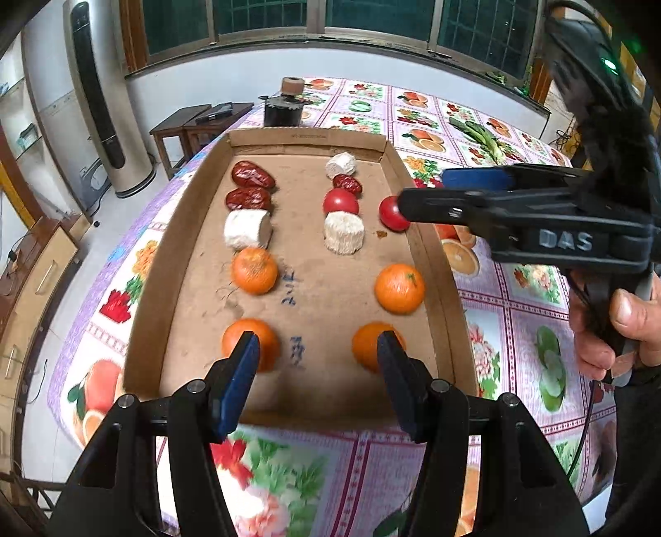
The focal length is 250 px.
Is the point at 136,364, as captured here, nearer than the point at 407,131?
Yes

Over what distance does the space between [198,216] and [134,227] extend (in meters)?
0.090

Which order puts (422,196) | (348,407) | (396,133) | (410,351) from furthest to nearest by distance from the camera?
(396,133)
(410,351)
(348,407)
(422,196)

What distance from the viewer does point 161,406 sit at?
6.8 centimetres

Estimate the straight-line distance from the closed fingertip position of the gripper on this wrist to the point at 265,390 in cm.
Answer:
5.2

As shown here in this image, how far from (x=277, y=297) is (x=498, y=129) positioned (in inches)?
27.26

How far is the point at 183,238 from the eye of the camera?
0.622ft

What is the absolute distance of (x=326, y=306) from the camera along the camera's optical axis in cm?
17.9

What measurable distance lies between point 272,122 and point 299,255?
0.231 metres

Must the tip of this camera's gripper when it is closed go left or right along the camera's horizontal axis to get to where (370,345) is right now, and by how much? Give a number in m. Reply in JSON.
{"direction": "right", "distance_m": 0.030}

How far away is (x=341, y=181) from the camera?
0.799 feet

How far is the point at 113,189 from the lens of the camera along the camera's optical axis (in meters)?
1.511

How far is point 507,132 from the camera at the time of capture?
1.507ft

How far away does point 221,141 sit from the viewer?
25.7 cm

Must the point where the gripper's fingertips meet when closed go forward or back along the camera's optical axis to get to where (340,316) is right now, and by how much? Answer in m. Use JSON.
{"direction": "forward", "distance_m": 0.044}

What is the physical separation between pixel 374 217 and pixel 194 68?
5.491 ft

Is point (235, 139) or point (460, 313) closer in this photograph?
point (460, 313)

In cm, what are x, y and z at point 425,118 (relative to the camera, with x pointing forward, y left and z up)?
(44.4, -23.3, 33.1)

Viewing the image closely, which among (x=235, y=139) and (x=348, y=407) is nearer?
(x=348, y=407)

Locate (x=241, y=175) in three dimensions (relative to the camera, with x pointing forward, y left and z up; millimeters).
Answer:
(228, 74, 93)

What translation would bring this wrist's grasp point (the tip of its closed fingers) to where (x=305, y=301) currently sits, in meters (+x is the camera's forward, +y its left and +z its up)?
(0.049, 0.009, 0.013)

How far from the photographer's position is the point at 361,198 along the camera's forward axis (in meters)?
0.254

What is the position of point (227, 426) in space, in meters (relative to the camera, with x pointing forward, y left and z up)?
(0.067, 0.029, -0.050)

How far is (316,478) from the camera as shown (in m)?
0.111

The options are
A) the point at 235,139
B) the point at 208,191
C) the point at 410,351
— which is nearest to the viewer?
the point at 410,351

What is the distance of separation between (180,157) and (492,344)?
2.080 meters
